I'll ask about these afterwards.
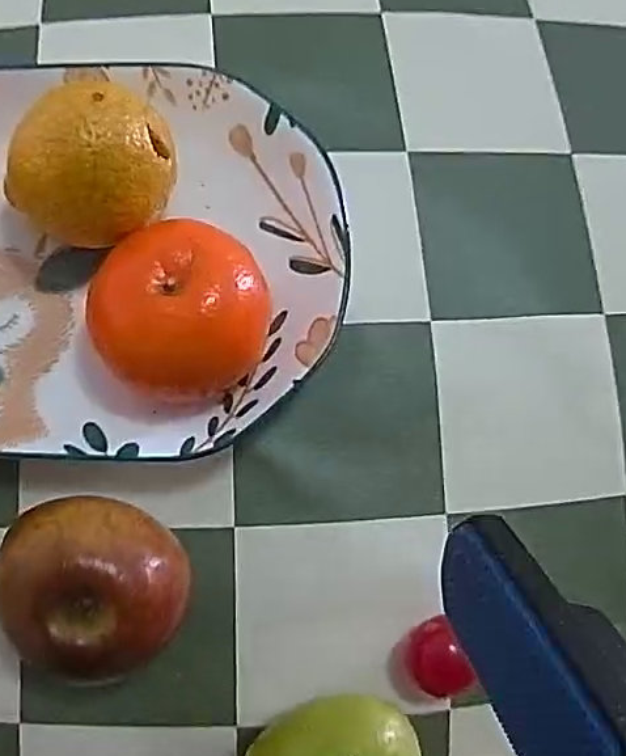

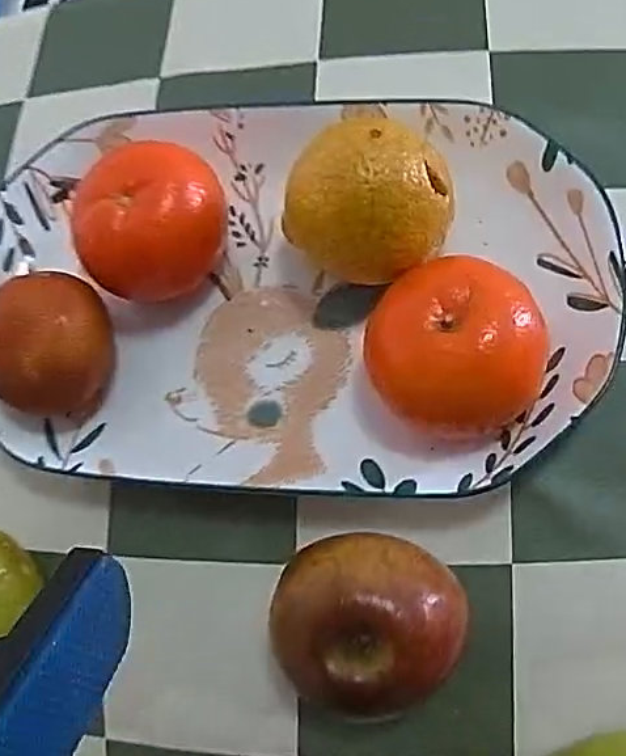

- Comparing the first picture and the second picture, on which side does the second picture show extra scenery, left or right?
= left
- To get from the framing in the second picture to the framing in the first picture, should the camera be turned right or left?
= right
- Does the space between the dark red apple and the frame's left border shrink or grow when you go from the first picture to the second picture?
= grow
